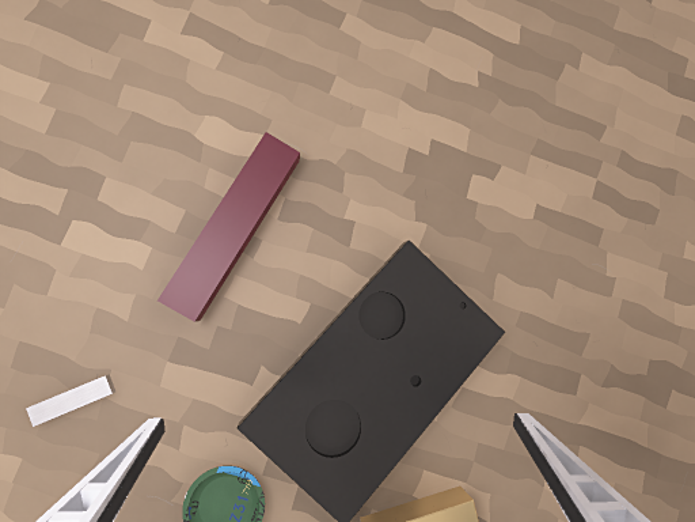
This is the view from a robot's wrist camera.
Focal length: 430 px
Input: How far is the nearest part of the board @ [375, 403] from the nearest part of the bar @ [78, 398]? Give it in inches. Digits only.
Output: 4.1
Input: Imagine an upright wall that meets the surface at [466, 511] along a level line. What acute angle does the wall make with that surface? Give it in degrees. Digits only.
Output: 89
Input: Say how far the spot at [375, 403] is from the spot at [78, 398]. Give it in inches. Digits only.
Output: 9.5
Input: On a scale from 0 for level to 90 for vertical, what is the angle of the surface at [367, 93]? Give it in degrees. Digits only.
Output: 0
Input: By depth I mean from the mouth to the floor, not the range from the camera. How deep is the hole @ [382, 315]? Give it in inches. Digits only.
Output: 0.3
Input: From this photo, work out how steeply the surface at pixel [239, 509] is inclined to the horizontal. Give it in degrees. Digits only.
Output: 0
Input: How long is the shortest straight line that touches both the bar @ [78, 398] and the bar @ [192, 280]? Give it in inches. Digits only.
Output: 2.9
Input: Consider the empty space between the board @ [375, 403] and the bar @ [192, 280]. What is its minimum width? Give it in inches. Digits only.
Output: 3.3
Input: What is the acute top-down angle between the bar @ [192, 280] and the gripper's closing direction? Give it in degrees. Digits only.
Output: 60
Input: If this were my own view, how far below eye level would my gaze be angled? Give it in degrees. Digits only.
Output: 80
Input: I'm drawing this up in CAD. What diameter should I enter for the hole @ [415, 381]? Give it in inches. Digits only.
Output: 0.4
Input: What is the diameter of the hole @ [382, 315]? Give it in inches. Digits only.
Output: 1.6
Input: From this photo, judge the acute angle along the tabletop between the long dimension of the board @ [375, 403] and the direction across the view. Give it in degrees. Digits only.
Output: 47
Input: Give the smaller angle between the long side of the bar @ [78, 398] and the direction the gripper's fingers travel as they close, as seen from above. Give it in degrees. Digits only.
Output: 22
